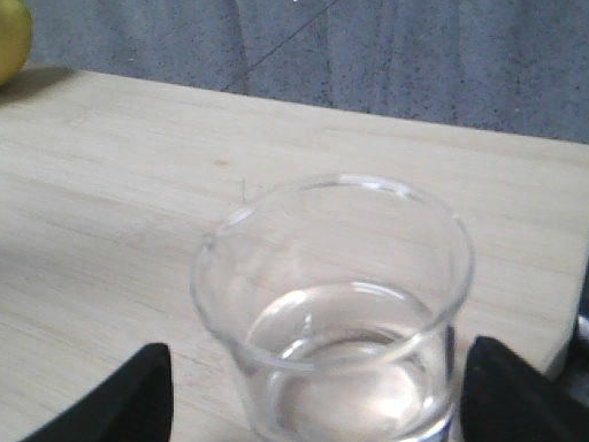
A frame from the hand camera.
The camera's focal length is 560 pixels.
So which is further, point (219, 141) or point (492, 330)? Reply in plain English.
Answer:
Point (219, 141) is more distant.
What distance separates point (454, 164) from point (492, 330)? Reply in plain English.
Answer:
Best guess: 8.5cm.
What's the camera-distance offset of point (283, 29) beyond point (454, 164)? Reply in plain English.
Answer:
Looks like 20.0cm.
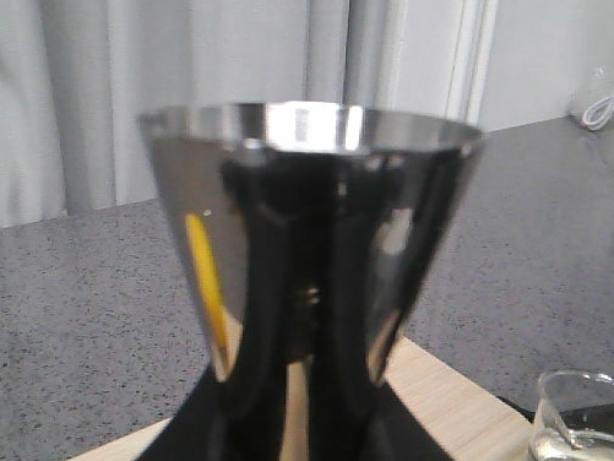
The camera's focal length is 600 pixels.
So which is further, point (332, 9) or point (208, 248)? Reply in plain English.
Answer:
Point (332, 9) is more distant.
What distance separates point (354, 385) from point (208, 248)? Reply in plain English.
Answer:
Best guess: 2.6cm.
What's the camera-distance offset of point (570, 110) beyond point (420, 172)? Reply in plain English.
Answer:
Looks like 100.7cm.
